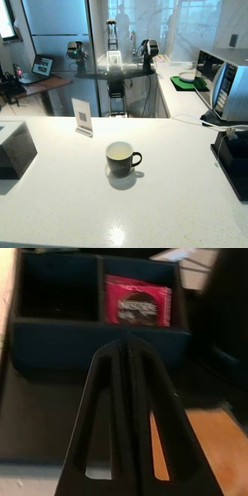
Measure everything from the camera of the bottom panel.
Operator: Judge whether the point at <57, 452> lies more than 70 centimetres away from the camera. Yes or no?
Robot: No.
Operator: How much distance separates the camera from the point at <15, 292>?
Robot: About 35.0 centimetres.
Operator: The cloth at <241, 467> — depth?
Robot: About 33.6 centimetres.
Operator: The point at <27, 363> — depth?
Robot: About 37.6 centimetres.
